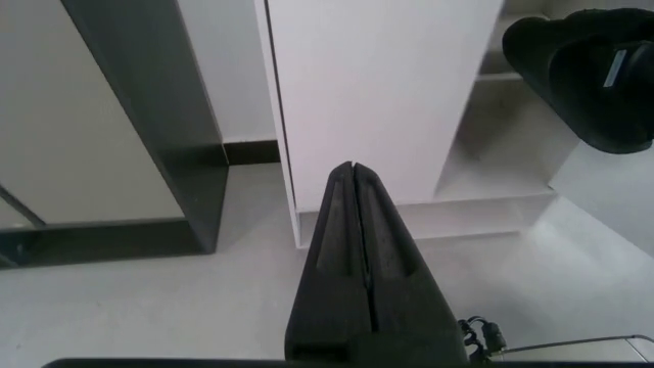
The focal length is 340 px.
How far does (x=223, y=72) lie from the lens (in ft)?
1.98

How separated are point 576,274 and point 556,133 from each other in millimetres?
261

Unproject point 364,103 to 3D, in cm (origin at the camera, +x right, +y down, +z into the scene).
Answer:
(4.4, -9.7, 38.3)

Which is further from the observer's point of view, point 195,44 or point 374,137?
point 195,44

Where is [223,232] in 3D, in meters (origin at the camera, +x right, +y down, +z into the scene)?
(-0.202, 0.086, 0.656)

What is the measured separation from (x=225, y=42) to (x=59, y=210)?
14.32 inches

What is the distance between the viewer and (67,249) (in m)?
0.60

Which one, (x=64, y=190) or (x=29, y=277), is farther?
(x=29, y=277)

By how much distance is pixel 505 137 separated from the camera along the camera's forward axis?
615mm

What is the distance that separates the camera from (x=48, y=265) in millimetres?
600

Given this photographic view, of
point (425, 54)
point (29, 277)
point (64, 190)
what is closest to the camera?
point (425, 54)

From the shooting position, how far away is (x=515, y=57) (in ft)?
1.43

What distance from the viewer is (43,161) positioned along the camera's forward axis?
412mm

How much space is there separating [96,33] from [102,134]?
121mm

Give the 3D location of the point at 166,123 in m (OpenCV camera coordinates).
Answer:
(-0.218, -0.089, 0.453)

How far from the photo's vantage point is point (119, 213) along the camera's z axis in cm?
50.0

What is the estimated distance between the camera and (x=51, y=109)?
0.36 metres

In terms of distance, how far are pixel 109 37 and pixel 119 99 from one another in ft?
0.20

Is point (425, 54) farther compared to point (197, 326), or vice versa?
point (197, 326)

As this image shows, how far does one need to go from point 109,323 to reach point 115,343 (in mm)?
39

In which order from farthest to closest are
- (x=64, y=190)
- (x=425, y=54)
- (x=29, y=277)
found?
(x=29, y=277) → (x=64, y=190) → (x=425, y=54)

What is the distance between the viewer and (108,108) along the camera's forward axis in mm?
363

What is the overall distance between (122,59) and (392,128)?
31.3 cm
